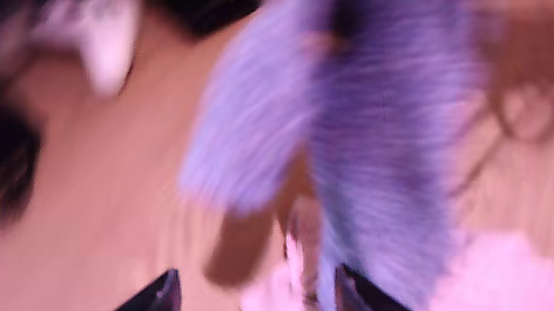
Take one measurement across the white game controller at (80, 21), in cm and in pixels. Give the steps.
Actual size: about 12.2 cm
Edge pixels: (12, 12), (137, 29)
Size in the image = sqrt((137 - 12)^2 + (29 - 12)^2) = 126 px
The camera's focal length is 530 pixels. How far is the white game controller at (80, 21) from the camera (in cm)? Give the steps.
Depth = focal length * actual size / size in the image = 530 * 12.2 / 126 = 51.3 cm
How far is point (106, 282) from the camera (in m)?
0.37
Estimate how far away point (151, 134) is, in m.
0.45
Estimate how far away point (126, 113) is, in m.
0.47
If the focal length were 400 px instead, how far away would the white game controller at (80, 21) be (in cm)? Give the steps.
Depth = focal length * actual size / size in the image = 400 * 12.2 / 126 = 38.7 cm
